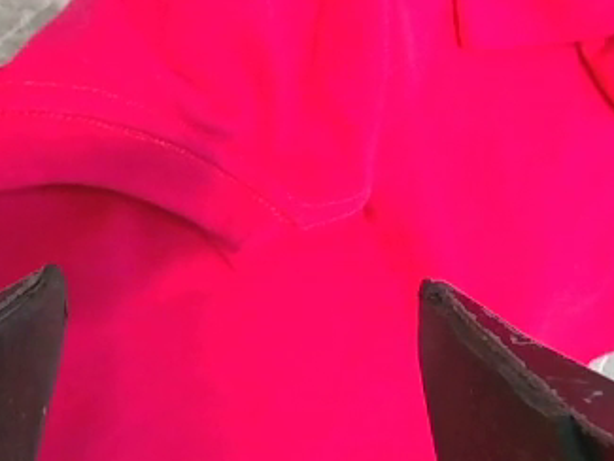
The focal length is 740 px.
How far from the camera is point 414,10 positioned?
312 mm

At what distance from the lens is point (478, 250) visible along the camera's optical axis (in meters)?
0.342

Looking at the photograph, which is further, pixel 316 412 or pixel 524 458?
pixel 316 412

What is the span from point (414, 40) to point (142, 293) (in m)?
0.157

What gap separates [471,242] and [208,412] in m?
0.144

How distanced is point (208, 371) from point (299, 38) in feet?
0.399

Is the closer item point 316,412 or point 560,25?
point 316,412

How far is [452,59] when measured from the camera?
1.089 ft

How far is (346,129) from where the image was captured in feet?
0.839

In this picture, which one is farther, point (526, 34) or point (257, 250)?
point (526, 34)

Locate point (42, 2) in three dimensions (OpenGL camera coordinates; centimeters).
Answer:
(-8.4, 7.2, -22.7)

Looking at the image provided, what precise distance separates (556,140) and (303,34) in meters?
0.172

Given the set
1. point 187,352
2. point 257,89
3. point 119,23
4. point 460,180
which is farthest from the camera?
point 460,180

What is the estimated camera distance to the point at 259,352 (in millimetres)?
281

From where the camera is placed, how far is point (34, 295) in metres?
0.129

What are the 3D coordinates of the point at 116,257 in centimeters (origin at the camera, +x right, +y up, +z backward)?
(-6.3, -0.9, -24.1)

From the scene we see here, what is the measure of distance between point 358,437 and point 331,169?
121 mm

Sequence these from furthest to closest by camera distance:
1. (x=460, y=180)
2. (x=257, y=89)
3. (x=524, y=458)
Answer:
(x=460, y=180), (x=257, y=89), (x=524, y=458)

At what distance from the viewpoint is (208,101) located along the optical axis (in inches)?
8.82

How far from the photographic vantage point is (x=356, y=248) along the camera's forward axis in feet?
0.991

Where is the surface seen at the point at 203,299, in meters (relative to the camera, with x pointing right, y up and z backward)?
(-0.037, -0.024, -0.263)

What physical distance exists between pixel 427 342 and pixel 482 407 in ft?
0.120

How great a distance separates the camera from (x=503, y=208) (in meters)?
0.346
